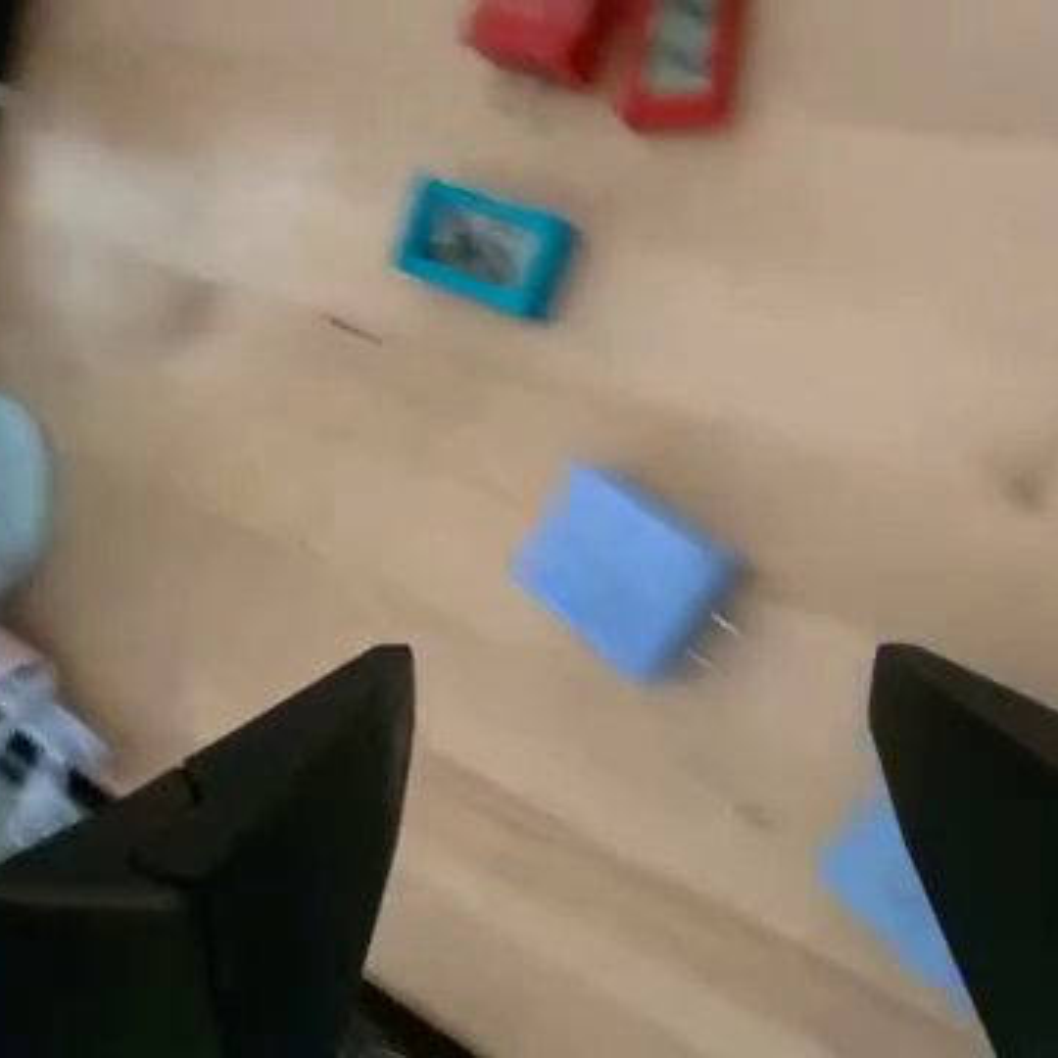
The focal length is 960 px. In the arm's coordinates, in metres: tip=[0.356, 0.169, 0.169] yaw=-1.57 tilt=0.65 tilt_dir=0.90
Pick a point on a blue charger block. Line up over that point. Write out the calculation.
Blue charger block: pixel (624, 571)
Spot straight below the gripper: (935, 605)
Gap right in the image ≈ -0.081 m
Gap up in the image ≈ 0.008 m
Image right, in the arm's axes = (cos(yaw), sin(yaw)) = (cos(-1.57), sin(-1.57)) = (0.001, -1.000)
Image up, in the arm's axes = (-sin(yaw), cos(yaw)) = (1.000, 0.001)
Move = gap right * image right + gap up * image up = -0.081 * (0.001, -1.000) + 0.008 * (1.000, 0.001) = (0.008, 0.081) m
New position = tip + move = (0.356, 0.169) + (0.008, 0.081) = (0.364, 0.250) m
Distance to move = sqrt(0.008^2 + 0.081^2) = 0.081 m
Lined up before the move (within 0.02 m)? 0.081 >= 0.02, so no
